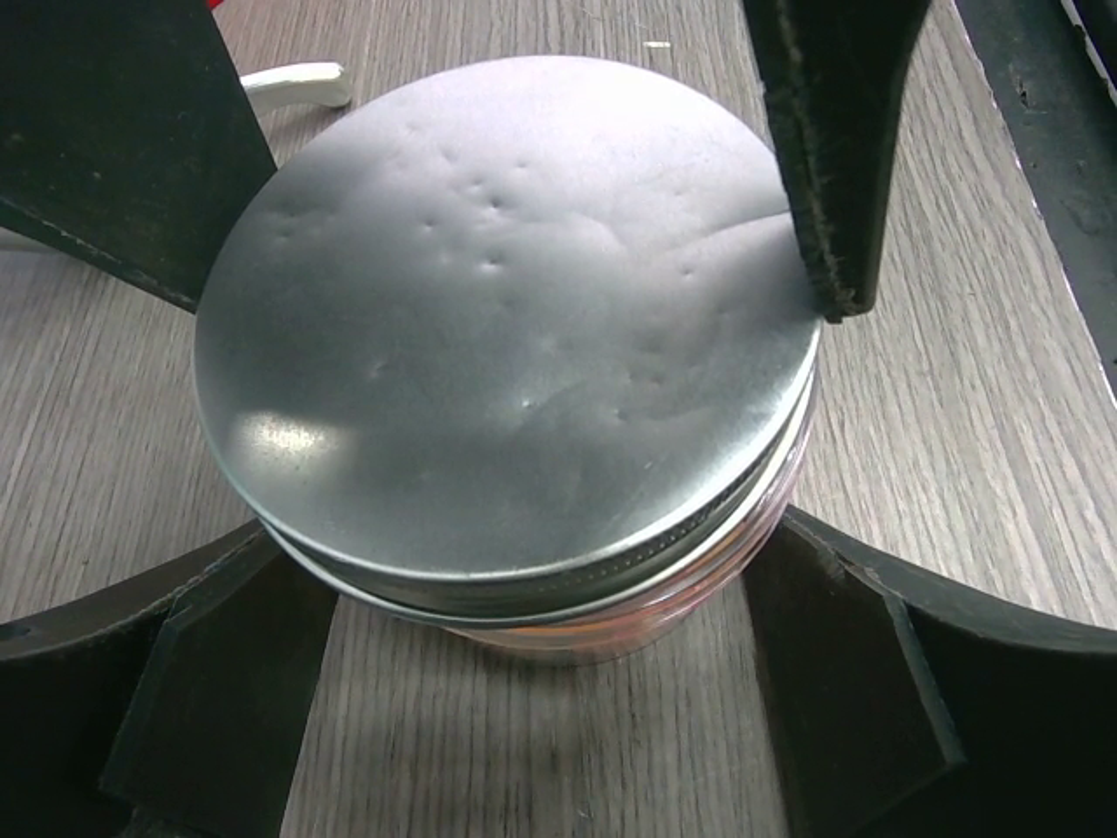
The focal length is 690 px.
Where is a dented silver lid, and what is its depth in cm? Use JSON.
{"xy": [508, 315], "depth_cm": 8.3}
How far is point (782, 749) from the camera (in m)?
0.13
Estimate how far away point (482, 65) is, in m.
0.10
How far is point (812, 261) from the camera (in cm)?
7.0
